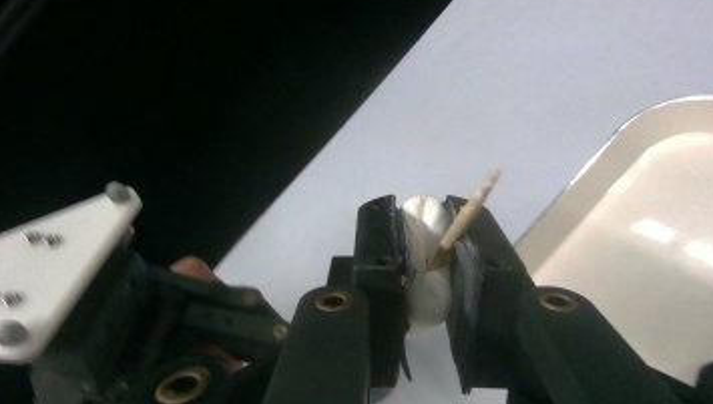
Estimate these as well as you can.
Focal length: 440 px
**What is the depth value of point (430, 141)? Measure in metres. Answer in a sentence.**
As far as I can tell, point (430, 141) is 0.349 metres from the camera.

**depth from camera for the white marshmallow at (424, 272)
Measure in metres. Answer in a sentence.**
Relative to the camera, the white marshmallow at (424, 272) sits at a depth of 0.095 metres.

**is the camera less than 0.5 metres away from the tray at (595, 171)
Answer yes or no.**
Yes.

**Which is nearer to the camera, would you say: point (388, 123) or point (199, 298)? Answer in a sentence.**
Of point (388, 123) and point (199, 298), nearest the camera position is point (199, 298).

